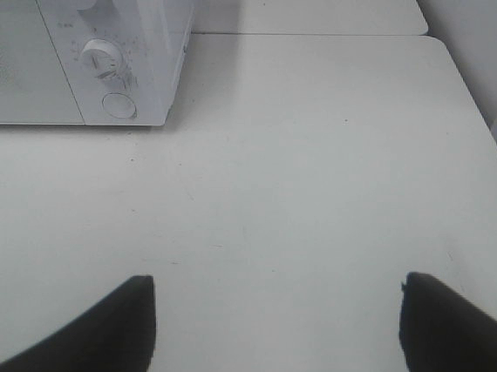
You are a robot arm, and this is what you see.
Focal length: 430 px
Prompt: Would the test x < width / 2 evaluate to true for the round white knob seen at (101,57)?
Response: yes

Prompt: Which border of the image, left or right, is nearer to the round white knob seen at (101,57)?
Response: left

Prompt: Would the horizontal pixel coordinate of the centre be larger than that of the round button seen at (119,104)?
Response: yes

